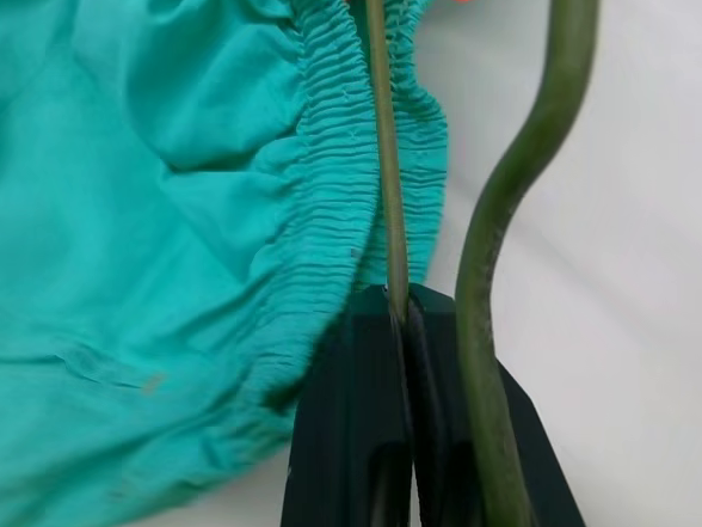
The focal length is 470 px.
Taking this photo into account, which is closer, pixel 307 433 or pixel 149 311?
pixel 307 433

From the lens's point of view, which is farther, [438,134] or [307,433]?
[438,134]

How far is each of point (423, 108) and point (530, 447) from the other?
0.249 ft

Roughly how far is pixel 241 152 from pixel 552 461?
89 millimetres

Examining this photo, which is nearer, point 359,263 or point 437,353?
point 437,353

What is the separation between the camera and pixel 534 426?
6.4 cm

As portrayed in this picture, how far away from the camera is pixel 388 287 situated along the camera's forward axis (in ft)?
0.282

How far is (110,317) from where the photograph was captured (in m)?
0.112

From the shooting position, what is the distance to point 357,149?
99 mm

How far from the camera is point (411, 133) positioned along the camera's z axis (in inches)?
4.26

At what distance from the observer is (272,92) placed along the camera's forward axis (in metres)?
0.110

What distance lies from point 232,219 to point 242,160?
0.016 m

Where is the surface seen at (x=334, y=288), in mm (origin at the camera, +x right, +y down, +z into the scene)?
(-3, 5, 91)

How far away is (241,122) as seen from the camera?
0.110 m

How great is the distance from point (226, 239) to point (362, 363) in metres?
0.053

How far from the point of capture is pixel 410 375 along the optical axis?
0.245ft

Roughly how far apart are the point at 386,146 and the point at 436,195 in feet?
0.076

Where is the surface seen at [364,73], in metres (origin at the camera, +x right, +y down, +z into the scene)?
(0.003, -0.040, 0.099)

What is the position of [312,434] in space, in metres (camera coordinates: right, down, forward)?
(-0.005, 0.022, 0.062)

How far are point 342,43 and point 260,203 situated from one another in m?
0.039

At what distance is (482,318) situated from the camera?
0.061 meters
